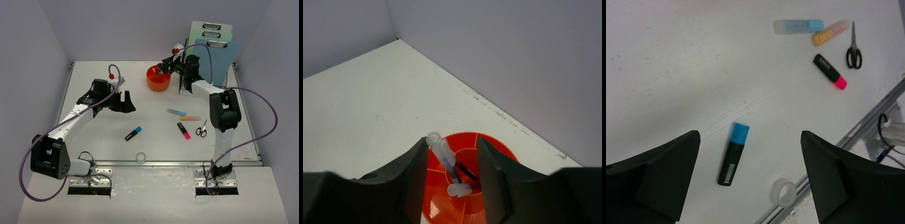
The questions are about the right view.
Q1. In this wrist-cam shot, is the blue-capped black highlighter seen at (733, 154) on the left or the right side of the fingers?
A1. left

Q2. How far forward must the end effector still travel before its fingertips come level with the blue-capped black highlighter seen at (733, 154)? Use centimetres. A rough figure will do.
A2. 6

